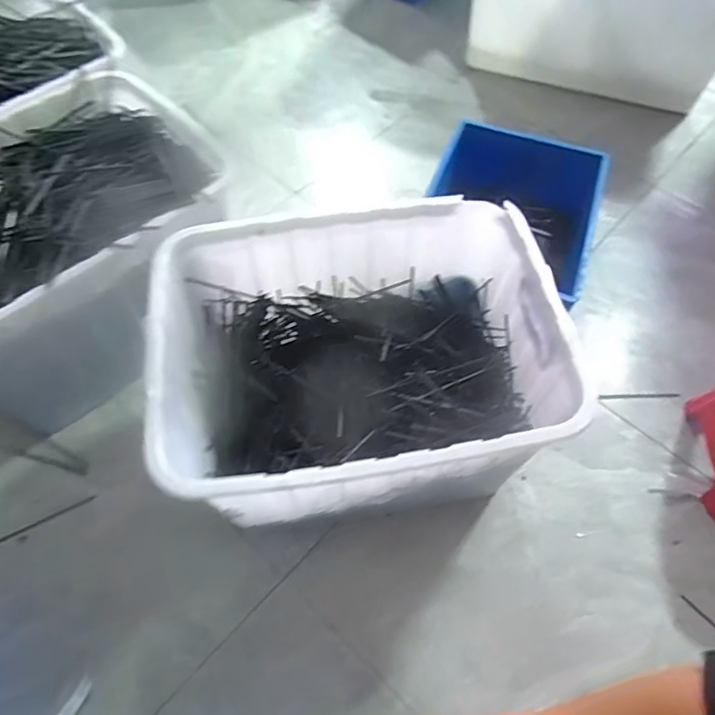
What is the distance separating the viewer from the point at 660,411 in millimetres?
1339

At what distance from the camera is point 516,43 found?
195.5 cm

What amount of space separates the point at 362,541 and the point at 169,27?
208.8 centimetres

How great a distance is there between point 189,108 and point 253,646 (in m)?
1.551

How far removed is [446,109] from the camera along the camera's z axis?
176.8 centimetres

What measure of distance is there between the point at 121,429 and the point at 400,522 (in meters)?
0.677

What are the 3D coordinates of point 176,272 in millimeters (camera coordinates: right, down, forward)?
(-342, -160, 1044)

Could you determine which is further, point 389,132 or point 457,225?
point 389,132

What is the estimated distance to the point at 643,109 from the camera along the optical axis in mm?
1821

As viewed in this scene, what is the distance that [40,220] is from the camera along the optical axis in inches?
42.16

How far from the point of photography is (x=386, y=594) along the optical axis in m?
1.074

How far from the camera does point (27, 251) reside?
3.424 ft

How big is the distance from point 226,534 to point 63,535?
345mm

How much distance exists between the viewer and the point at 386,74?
186.1cm

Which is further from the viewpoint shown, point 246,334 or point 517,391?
point 246,334

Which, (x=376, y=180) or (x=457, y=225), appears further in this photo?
(x=376, y=180)

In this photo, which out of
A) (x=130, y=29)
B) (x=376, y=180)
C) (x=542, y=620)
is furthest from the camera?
(x=130, y=29)

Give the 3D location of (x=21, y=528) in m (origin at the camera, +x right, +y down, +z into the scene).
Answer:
(-0.718, 0.366, 1.185)

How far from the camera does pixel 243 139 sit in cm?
177.0

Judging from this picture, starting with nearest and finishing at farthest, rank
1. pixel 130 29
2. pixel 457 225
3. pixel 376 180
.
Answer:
pixel 457 225 → pixel 376 180 → pixel 130 29

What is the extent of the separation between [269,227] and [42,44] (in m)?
0.806

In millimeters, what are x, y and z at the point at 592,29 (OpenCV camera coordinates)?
(731, -1020, 1722)

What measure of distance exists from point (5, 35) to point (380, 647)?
1.617 meters
